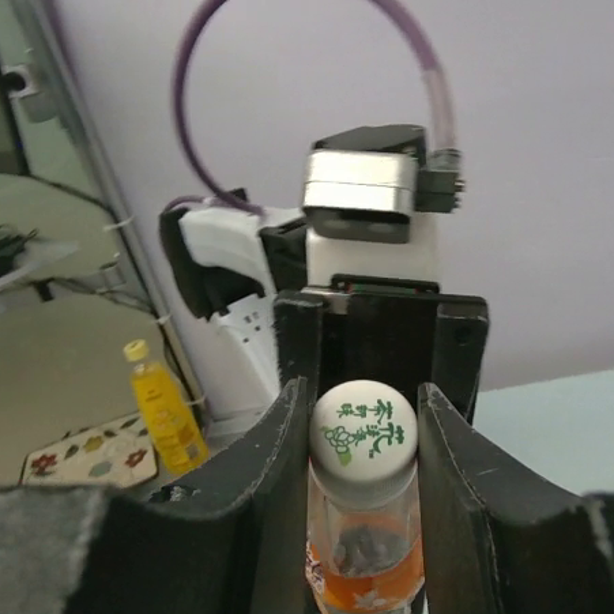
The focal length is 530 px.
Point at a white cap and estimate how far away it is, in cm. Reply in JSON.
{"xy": [364, 422], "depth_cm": 11.9}
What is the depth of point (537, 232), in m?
0.81
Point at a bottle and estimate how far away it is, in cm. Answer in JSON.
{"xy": [170, 422], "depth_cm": 79.6}
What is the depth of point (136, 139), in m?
0.71
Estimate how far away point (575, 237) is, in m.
0.82
